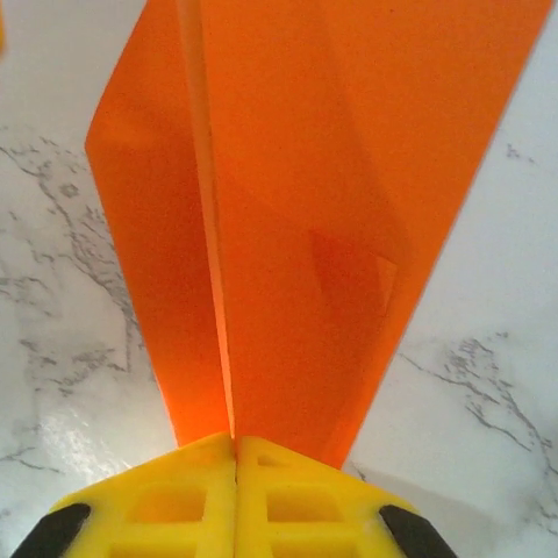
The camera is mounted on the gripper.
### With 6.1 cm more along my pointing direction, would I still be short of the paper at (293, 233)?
No.

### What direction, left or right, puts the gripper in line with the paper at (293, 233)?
Aligning the TCP with the paper at (293, 233) requires a shift to the right.

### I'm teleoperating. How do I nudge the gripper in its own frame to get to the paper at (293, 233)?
The hand-frame displacement from the fingertips to the paper at (293, 233) is 1.3 cm right, 3.7 cm up and 3.5 cm forward.

